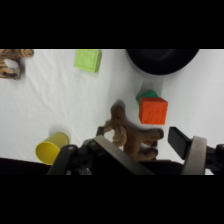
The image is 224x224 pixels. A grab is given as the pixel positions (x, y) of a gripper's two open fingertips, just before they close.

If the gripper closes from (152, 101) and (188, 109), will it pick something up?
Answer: No

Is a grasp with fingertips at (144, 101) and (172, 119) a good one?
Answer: No

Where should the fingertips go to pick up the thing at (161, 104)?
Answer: [[133, 105], [169, 109]]

